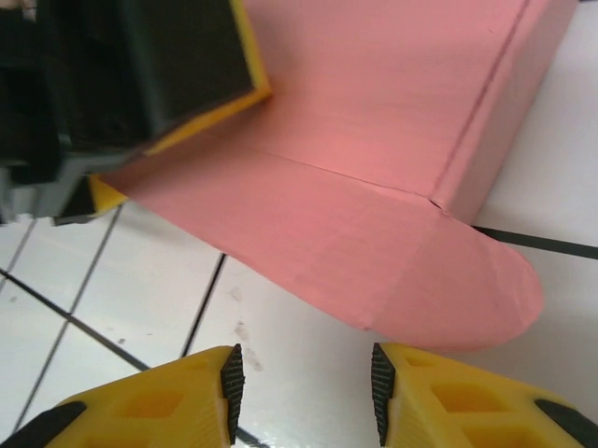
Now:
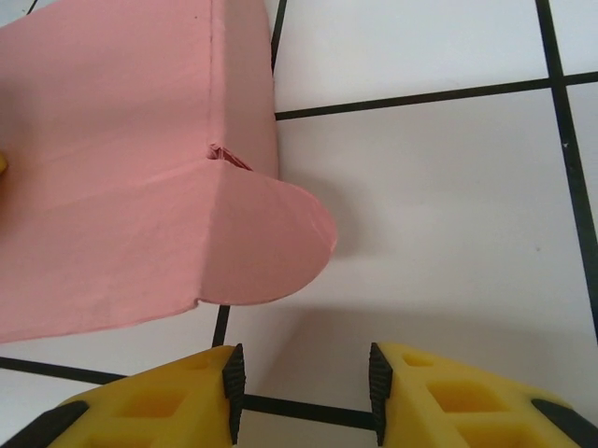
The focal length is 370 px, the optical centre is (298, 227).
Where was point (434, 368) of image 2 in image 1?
on the gripper
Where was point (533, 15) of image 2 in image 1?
out of view
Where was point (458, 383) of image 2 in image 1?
on the gripper
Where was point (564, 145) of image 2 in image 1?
out of view
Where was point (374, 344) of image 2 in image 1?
on the gripper
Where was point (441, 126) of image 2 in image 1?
out of view
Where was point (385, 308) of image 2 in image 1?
out of view
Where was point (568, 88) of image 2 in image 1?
out of view
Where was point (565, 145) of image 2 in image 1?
out of view
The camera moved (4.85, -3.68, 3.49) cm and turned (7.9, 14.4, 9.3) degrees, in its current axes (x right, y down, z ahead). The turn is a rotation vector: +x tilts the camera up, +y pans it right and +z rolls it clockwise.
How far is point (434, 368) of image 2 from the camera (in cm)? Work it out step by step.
Match in image 1: it moves with the camera, so can't triangulate
Depth by eye: about 7.5 cm
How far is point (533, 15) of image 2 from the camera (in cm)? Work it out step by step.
Match in image 1: out of view, so can't triangulate
Depth by eye: about 12.4 cm
